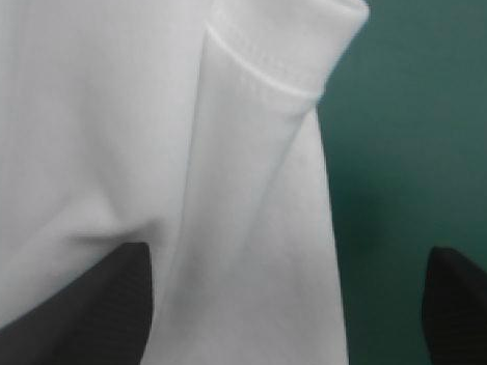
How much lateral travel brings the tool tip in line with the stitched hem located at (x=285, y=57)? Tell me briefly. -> 0.001 m left, approximately.
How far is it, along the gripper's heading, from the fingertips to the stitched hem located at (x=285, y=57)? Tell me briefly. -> About 0.028 m along the axis.
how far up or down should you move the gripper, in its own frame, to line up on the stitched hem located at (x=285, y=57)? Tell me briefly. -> 0.048 m up in the tool frame.
